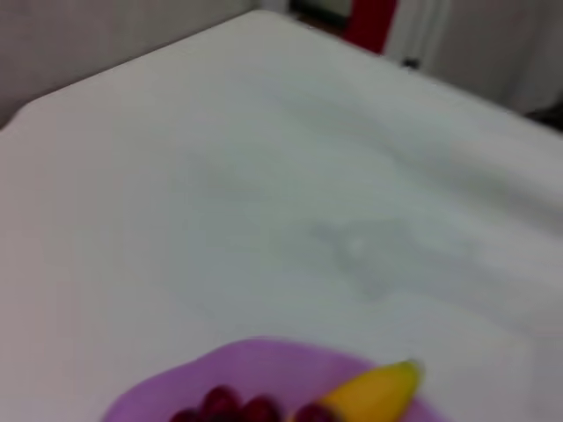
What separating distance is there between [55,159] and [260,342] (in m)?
0.26

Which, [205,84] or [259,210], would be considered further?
[205,84]

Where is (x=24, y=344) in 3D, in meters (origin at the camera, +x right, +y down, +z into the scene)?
(-0.164, 0.085, 0.352)

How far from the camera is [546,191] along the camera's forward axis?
556 mm

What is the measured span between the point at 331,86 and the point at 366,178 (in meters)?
0.18

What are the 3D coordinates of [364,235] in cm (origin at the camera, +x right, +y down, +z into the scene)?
(7.8, 1.9, 47.1)

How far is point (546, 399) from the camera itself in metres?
0.38

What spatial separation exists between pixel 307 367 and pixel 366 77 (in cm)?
43.7

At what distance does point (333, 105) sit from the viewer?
0.62 m

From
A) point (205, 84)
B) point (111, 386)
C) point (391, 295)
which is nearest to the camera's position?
point (111, 386)

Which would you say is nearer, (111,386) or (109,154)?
(111,386)

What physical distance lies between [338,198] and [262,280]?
128 mm

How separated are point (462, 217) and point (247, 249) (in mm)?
210

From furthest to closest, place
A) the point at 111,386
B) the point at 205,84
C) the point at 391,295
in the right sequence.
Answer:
the point at 205,84
the point at 391,295
the point at 111,386

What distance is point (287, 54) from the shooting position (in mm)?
704

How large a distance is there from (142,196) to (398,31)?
2.493 feet

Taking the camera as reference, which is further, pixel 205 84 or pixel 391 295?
pixel 205 84

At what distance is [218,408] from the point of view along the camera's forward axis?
322mm

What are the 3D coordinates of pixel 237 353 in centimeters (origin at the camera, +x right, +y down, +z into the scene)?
(-2.5, 9.5, 36.2)

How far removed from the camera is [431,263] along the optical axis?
45.6 cm

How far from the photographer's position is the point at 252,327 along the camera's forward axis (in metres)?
0.39

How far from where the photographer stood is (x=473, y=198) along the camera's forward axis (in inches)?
20.88

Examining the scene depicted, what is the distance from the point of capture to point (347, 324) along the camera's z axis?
397 mm
